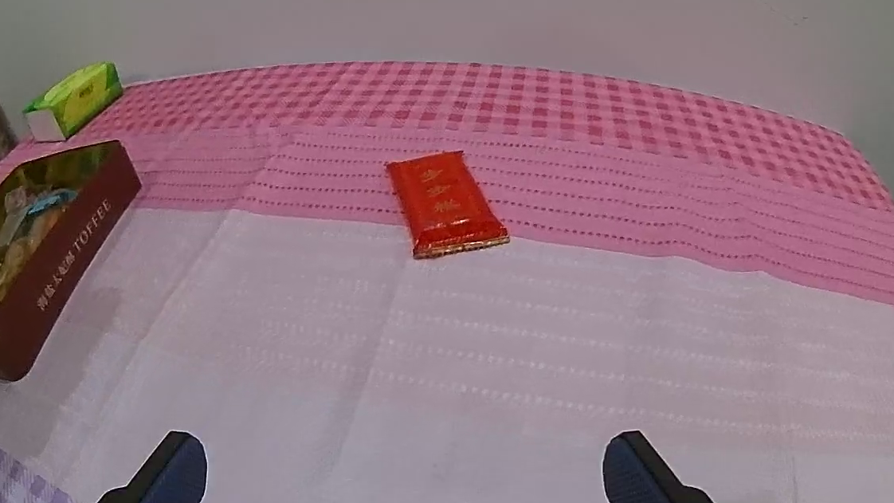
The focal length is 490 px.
need width of the red packet
(in mm) Answer in JSON.
Answer:
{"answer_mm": 55}
Between the green tissue box and the red packet, what's closest to the camera? Answer in JSON.
Answer:
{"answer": "red packet"}
How far is it from the red packet at column 444, row 206 over to the green tissue box at column 89, row 91, in mm? Answer in JSON.
Answer:
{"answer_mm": 583}
